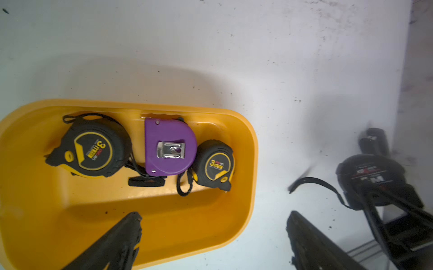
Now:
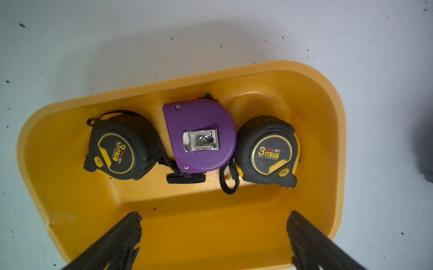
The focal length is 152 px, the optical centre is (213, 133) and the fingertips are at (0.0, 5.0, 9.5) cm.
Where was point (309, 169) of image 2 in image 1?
[238, 179]
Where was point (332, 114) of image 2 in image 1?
[252, 147]
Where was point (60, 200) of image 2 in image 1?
[13, 191]
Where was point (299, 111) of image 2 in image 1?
[236, 141]
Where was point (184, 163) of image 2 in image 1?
[153, 166]
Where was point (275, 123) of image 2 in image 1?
[222, 145]
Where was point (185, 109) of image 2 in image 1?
[162, 125]
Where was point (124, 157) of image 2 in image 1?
[101, 155]
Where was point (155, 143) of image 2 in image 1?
[129, 148]
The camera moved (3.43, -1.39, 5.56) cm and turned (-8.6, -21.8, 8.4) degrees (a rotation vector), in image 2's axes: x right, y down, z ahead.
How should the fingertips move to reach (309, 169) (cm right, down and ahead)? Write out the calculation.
Same point in image 1: (238, 179)
Lens distortion: small, but non-square pixels can throw off triangulation
Depth ≈ 14.2 cm
Right of the camera ≈ 9.0 cm
Down from the camera ≈ 3.2 cm
Offset = (right, down, depth) − fingertips = (9.0, 3.2, 14.2) − (0.0, 5.0, 9.5) = (9.0, -1.8, 4.7) cm
If I closed now, would that point be between the fingertips? no
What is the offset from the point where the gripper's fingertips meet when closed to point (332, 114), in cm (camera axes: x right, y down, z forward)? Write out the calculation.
Same point in image 1: (252, 147)
Lens distortion: small
With the camera's turn undone = (252, 147) rotated by (8.6, 21.8, -8.4) degrees = (324, 113)
Shift in x = 324 − 332 = -8 px, too small to triangulate
Depth ≈ 10.4 cm
Right of the camera = (x − centre x) × depth ÷ focal length = (332 − 213) × 10.4 ÷ 152 = 8.1 cm
Down from the camera = (y − centre y) × depth ÷ focal length = (114 − 133) × 10.4 ÷ 152 = -1.3 cm
Offset = (right, down, depth) − fingertips = (8.1, -1.3, 10.4) − (0.0, 5.0, 9.5) = (8.1, -6.3, 0.9) cm
If I closed now, would that point be between the fingertips? no
